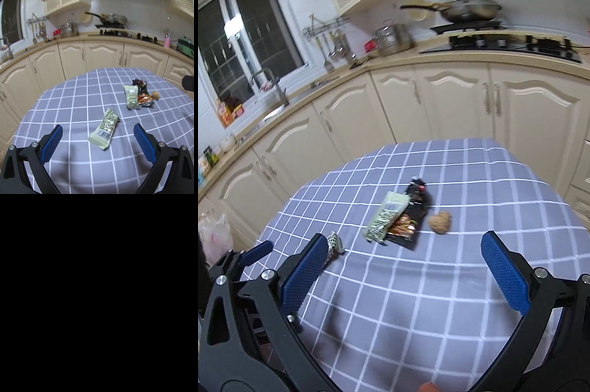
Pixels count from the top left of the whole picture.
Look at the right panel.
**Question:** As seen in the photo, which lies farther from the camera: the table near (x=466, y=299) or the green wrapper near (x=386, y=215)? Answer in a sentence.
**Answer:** The green wrapper is deeper.

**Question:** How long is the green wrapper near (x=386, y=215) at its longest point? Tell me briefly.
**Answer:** About 0.074 meters, I think.

